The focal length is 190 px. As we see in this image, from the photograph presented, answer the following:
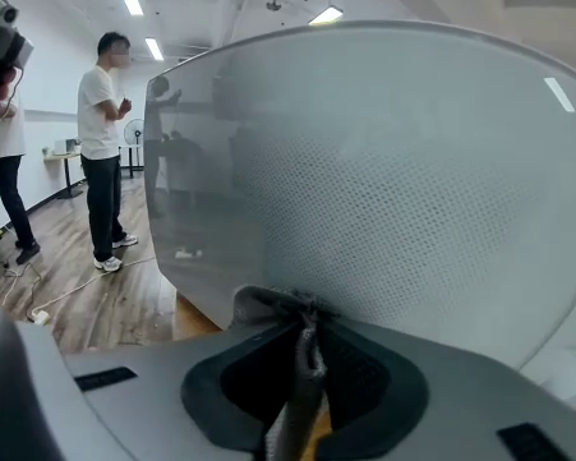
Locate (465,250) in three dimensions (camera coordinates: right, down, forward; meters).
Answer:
(0.071, 0.009, 0.059)

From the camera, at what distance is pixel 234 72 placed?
3.71 inches

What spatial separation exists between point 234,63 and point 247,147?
55 mm

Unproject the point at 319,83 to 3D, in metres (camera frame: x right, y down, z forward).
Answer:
(0.012, -0.064, 0.070)

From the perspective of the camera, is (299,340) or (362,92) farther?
(299,340)

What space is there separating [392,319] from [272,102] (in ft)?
0.42

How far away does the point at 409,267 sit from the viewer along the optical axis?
7.4 cm

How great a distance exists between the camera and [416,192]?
0.06 m

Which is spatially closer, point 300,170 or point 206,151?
point 300,170

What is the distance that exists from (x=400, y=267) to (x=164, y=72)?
242mm

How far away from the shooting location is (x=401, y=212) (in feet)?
0.23

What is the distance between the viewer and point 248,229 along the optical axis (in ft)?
0.40

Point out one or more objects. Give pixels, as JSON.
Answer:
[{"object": "grey cloth", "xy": [290, 408]}, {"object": "person", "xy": [101, 152]}]

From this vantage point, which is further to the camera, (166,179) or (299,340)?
(166,179)

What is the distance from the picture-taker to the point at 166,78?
134 mm

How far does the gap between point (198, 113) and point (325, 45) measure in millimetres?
97

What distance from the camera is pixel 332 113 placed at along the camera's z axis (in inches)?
2.88

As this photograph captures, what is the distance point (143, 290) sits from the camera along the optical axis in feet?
3.91
